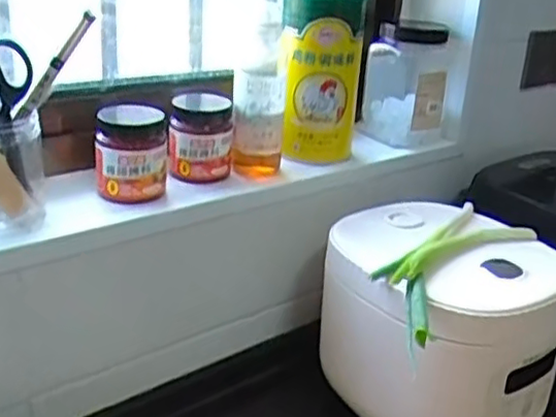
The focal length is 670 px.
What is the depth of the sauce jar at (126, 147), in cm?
67.5
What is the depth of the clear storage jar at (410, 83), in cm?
94.6
